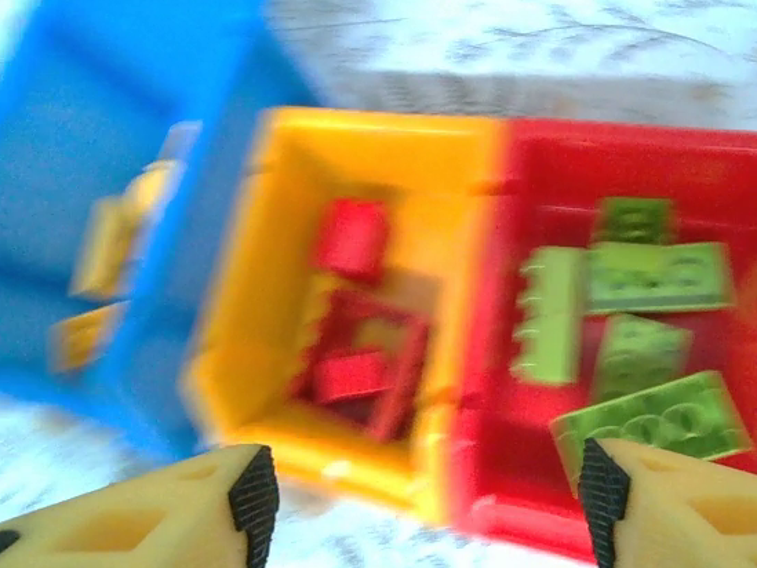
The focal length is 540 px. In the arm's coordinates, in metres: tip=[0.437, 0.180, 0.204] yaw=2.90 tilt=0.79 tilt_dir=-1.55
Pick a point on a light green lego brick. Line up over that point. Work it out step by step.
Light green lego brick: at (695, 281)
Where the gripper would land: (519, 447)
Error right in the image ≈ 0.088 m
Error up in the image ≈ 0.072 m
Image right, in the arm's axes = (cos(yaw), sin(yaw)) = (cos(2.90), sin(2.90)) = (-0.971, 0.239)
Image up, in the arm's axes = (-sin(yaw), cos(yaw)) = (-0.239, -0.971)
Move = error right × image right + error up × image up = 0.088 × (-0.971, 0.239) + 0.072 × (-0.239, -0.971) = (-0.103, -0.049) m
New position = tip + move = (0.437, 0.180) + (-0.103, -0.049) = (0.334, 0.131) m
Distance to move = √((-0.103)² + (-0.049)²) = 0.114 m
Lined up already (within 0.02 m)? 0.114 ≥ 0.02, so no
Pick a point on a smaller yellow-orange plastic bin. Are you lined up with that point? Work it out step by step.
Smaller yellow-orange plastic bin: at (432, 166)
Where the gripper would land: (519, 447)
Error right in the image ≈ -0.032 m
Error up in the image ≈ 0.136 m
Image right, in the arm's axes = (cos(yaw), sin(yaw)) = (cos(2.90), sin(2.90)) = (-0.971, 0.239)
Image up, in the arm's axes = (-sin(yaw), cos(yaw)) = (-0.239, -0.971)
Move = error right × image right + error up × image up = -0.032 × (-0.971, 0.239) + 0.136 × (-0.239, -0.971) = (-0.001, -0.140) m
New position = tip + move = (0.437, 0.180) + (-0.001, -0.140) = (0.436, 0.040) m
Distance to move = √((-0.001)² + (-0.140)²) = 0.140 m
Lined up (within 0.02 m)? 0.140 ≥ 0.02, so no
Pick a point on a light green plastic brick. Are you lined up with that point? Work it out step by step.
Light green plastic brick: at (643, 352)
Where the gripper would land: (519, 447)
Error right in the image ≈ 0.061 m
Error up in the image ≈ 0.041 m
Image right, in the arm's axes = (cos(yaw), sin(yaw)) = (cos(2.90), sin(2.90)) = (-0.971, 0.239)
Image up, in the arm's axes = (-sin(yaw), cos(yaw)) = (-0.239, -0.971)
Move = error right × image right + error up × image up = 0.061 × (-0.971, 0.239) + 0.041 × (-0.239, -0.971) = (-0.069, -0.025) m
New position = tip + move = (0.437, 0.180) + (-0.069, -0.025) = (0.368, 0.155) m
Distance to move = √((-0.069)² + (-0.025)²) = 0.073 m
Lined up (within 0.02 m)? 0.073 ≥ 0.02, so no
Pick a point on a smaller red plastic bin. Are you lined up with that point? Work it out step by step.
Smaller red plastic bin: at (738, 186)
Where the gripper would land: (519, 447)
Error right in the image ≈ 0.105 m
Error up in the image ≈ 0.105 m
Image right, in the arm's axes = (cos(yaw), sin(yaw)) = (cos(2.90), sin(2.90)) = (-0.971, 0.239)
Image up, in the arm's axes = (-sin(yaw), cos(yaw)) = (-0.239, -0.971)
Move = error right × image right + error up × image up = 0.105 × (-0.971, 0.239) + 0.105 × (-0.239, -0.971) = (-0.127, -0.077) m
New position = tip + move = (0.437, 0.180) + (-0.127, -0.077) = (0.310, 0.103) m
Distance to move = √((-0.127)² + (-0.077)²) = 0.149 m
Lined up (within 0.02 m)? 0.149 ≥ 0.02, so no
